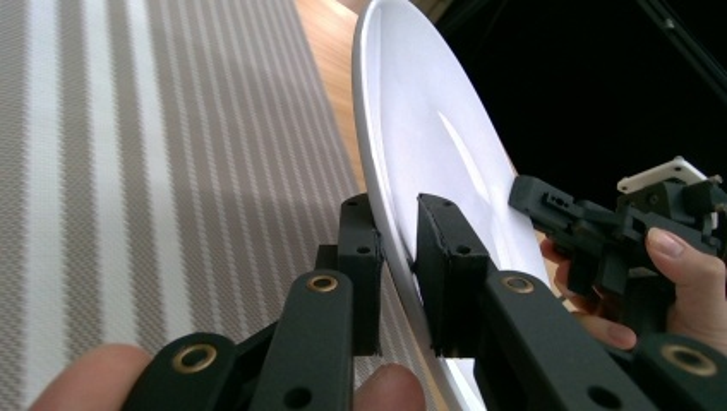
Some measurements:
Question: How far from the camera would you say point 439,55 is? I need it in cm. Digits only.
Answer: 22.0

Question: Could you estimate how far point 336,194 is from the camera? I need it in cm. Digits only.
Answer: 28.3

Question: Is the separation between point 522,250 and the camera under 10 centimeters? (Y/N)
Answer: N

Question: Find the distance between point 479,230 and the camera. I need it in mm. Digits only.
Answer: 216

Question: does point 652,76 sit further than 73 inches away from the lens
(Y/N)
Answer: N

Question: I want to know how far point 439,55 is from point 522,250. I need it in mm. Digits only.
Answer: 131

